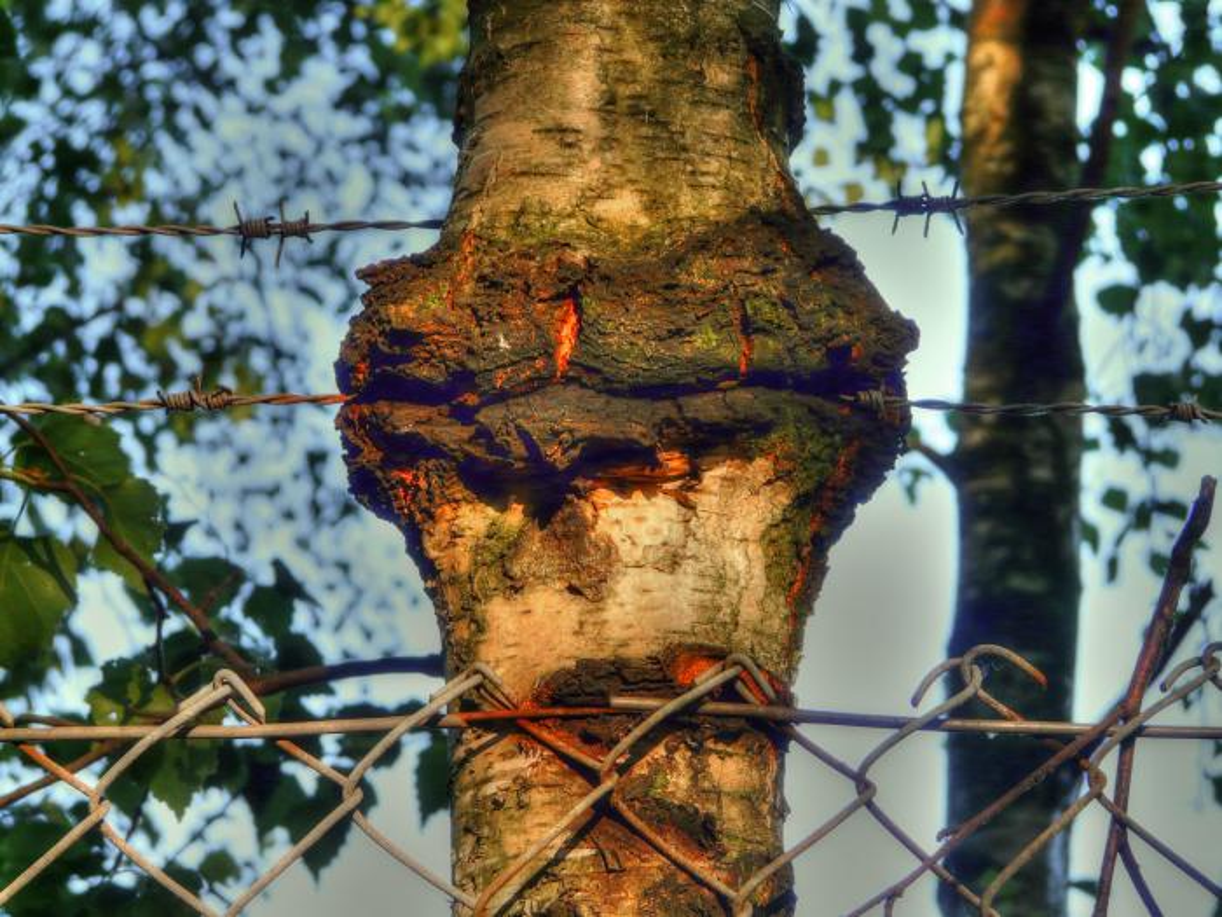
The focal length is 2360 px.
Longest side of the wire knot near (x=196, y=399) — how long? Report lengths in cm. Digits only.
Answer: 2.5
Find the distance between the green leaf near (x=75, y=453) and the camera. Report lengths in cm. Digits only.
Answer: 89.1
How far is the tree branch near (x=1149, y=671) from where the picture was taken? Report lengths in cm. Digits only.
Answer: 66.2
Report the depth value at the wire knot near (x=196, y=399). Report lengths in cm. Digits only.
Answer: 78.2
